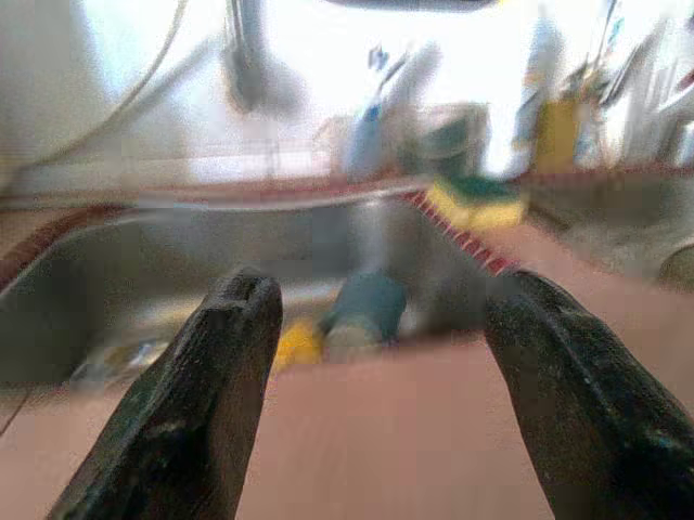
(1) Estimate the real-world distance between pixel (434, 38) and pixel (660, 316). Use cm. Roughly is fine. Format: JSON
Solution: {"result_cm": 44}
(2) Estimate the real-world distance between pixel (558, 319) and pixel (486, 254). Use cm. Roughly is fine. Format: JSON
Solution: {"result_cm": 32}
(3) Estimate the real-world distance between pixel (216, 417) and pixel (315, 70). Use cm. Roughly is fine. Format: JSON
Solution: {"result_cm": 56}
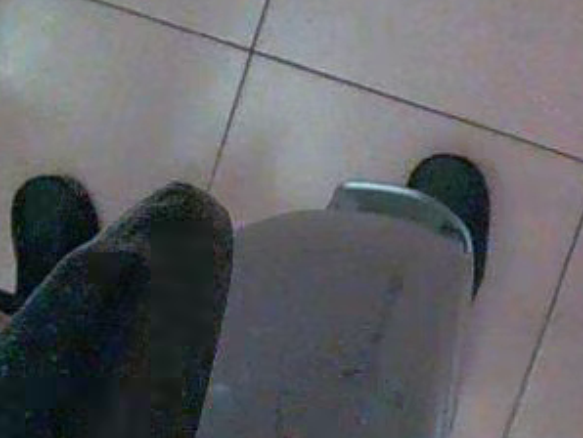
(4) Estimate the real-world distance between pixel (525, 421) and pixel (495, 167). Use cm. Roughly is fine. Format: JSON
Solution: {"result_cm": 21}
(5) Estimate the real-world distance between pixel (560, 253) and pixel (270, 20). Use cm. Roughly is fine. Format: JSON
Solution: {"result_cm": 30}
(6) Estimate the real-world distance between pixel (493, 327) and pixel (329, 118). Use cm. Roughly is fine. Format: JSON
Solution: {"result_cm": 22}
